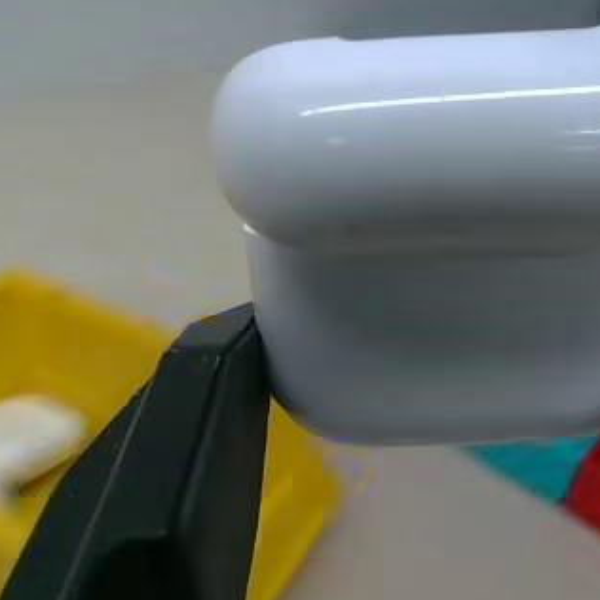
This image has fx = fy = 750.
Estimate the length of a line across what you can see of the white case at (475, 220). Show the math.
True size ≈ 4.6 cm
Endpoints: (467, 35), (486, 439)
Apparent size = √((486 − 467)² + (439 − 35)²) = 404 px
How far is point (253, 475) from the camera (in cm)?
8.7
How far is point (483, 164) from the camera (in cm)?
6.8
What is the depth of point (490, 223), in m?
0.071
